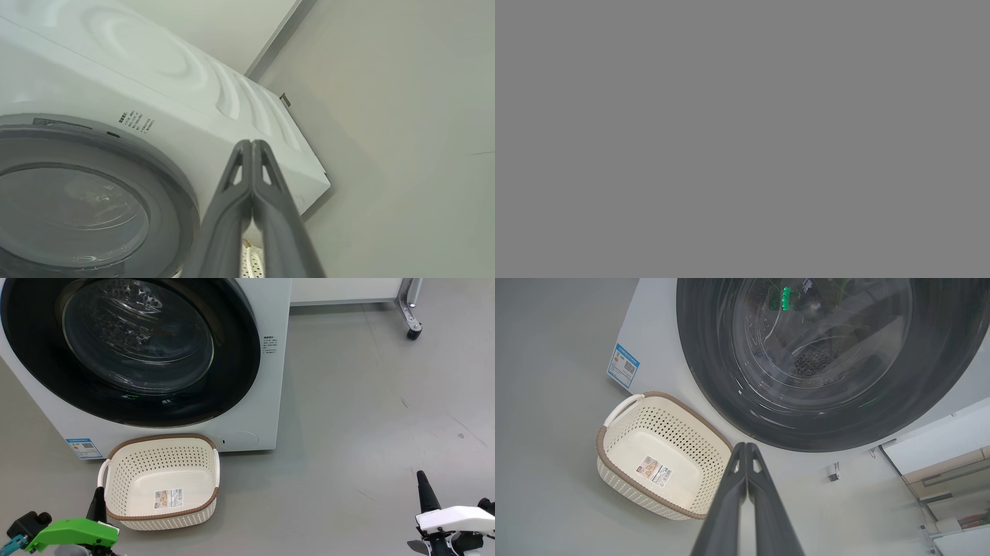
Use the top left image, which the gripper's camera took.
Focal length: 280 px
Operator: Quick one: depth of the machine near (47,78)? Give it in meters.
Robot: 0.370 meters or so.
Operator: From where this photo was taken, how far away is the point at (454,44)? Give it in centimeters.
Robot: Around 56.1 centimeters.
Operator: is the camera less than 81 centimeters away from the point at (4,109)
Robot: Yes
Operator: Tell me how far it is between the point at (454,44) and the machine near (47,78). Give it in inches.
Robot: About 28.0 inches apart.
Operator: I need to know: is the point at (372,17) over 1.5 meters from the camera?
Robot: No
